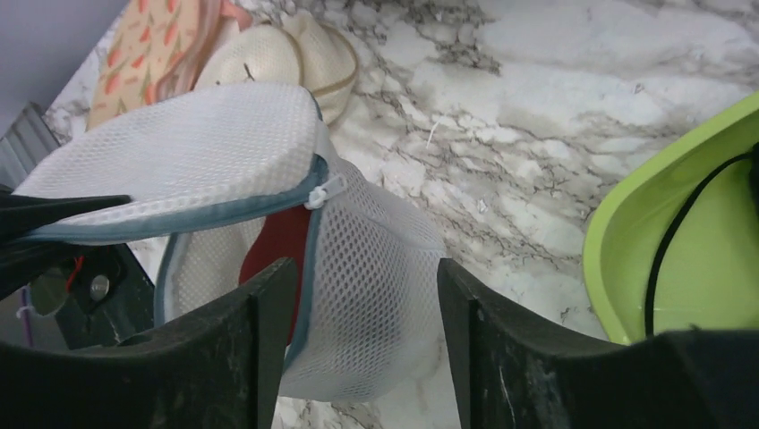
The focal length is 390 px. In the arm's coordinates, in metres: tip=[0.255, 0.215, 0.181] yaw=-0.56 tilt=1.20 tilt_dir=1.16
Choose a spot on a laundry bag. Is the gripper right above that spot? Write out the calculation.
Laundry bag: at (233, 174)
Where the gripper would land: (422, 287)
Error right in the image: about -0.041 m
Error up in the image: about 0.032 m
Image right, in the arm's axes = (cos(yaw), sin(yaw)) = (cos(-0.56), sin(-0.56)) = (0.847, -0.531)
Image up, in the arm's axes = (-sin(yaw), cos(yaw)) = (0.531, 0.847)
Move = error right * image right + error up * image up = -0.041 * (0.847, -0.531) + 0.032 * (0.531, 0.847) = (-0.018, 0.049) m
New position = tip + move = (0.255, 0.215) + (-0.018, 0.049) = (0.237, 0.264) m
Length of the move = sqrt((-0.018)^2 + 0.049^2) = 0.052 m
Lined up (within 0.02 m)? 0.052 >= 0.02, so no
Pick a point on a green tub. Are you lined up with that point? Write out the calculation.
Green tub: at (707, 288)
Where the gripper would land: (422, 287)
Error right in the image: about 0.163 m
Error up in the image: about -0.002 m
Image right, in the arm's axes = (cos(yaw), sin(yaw)) = (cos(-0.56), sin(-0.56)) = (0.847, -0.531)
Image up, in the arm's axes = (-sin(yaw), cos(yaw)) = (0.531, 0.847)
Move = error right * image right + error up * image up = 0.163 * (0.847, -0.531) + (-0.002) * (0.531, 0.847) = (0.137, -0.088) m
New position = tip + move = (0.255, 0.215) + (0.137, -0.088) = (0.392, 0.127) m
Length of the move = sqrt(0.137^2 + (-0.088)^2) = 0.163 m
Lined up (within 0.02 m)? 0.163 >= 0.02, so no
